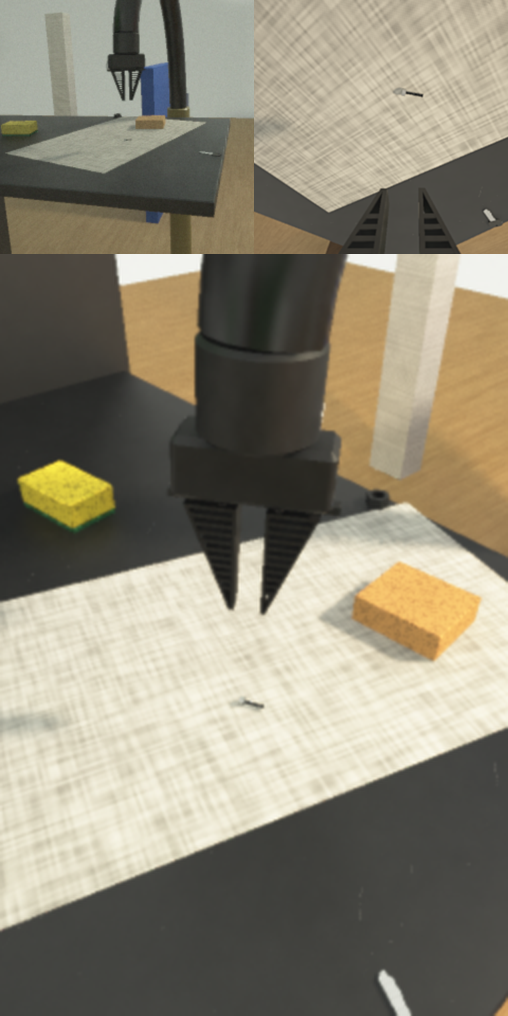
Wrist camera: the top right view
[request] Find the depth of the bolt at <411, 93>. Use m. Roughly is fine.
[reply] around 0.21m
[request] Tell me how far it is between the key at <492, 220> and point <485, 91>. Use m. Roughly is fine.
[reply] around 0.23m
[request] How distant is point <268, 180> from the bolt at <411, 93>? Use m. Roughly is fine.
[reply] around 0.26m
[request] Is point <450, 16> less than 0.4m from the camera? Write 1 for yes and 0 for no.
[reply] 1
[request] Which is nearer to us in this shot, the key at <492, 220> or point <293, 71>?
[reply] point <293, 71>
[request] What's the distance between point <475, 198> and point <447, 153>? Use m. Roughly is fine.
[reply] around 0.10m
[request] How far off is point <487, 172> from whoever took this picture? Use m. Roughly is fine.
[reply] around 0.26m
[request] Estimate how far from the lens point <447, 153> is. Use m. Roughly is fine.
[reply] around 0.25m
